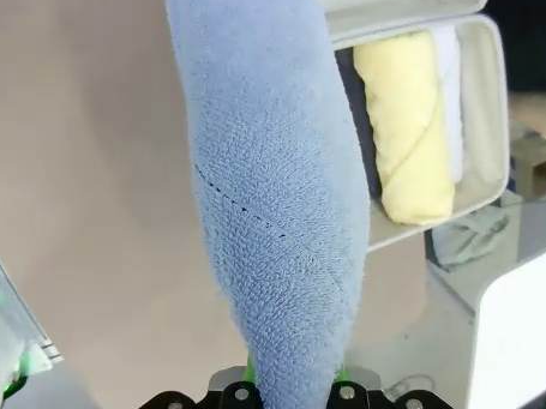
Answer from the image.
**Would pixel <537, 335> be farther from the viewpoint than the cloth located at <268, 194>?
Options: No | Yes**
Yes

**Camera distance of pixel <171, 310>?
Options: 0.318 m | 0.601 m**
0.601 m

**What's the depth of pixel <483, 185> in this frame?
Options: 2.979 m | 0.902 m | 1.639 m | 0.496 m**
0.496 m

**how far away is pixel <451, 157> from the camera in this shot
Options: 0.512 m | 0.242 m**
0.512 m

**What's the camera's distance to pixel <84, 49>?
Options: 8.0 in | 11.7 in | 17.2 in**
17.2 in

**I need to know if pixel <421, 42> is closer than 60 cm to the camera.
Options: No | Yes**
Yes

